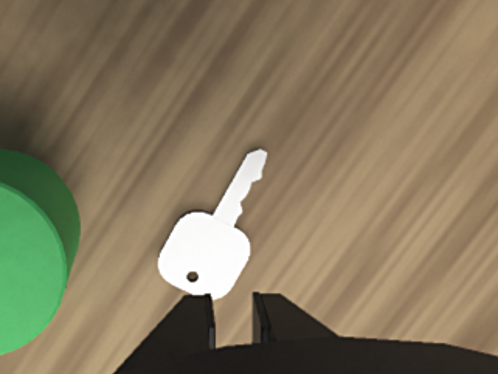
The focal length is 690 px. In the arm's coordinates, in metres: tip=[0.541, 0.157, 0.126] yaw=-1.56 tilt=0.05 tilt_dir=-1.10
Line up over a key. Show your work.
Key: pixel (211, 238)
Where the gripper would land: (204, 229)
Gap right in the image ≈ 0.002 m
Gap up in the image ≈ -0.002 m
Image right, in the arm's axes = (cos(yaw), sin(yaw)) = (cos(-1.56), sin(-1.56)) = (0.011, -1.000)
Image up, in the arm's axes = (-sin(yaw), cos(yaw)) = (1.000, 0.011)
Move = gap right × image right + gap up × image up = 0.002 × (0.011, -1.000) + (-0.002) × (1.000, 0.011) = (-0.002, -0.002) m
Target = tip + move = (0.541, 0.157) + (-0.002, -0.002) = (0.539, 0.155) m
Length of the move = √((-0.002)² + (-0.002)²) = 0.003 m
Already lined up (within 0.02 m)? 0.003 < 0.02, so yes
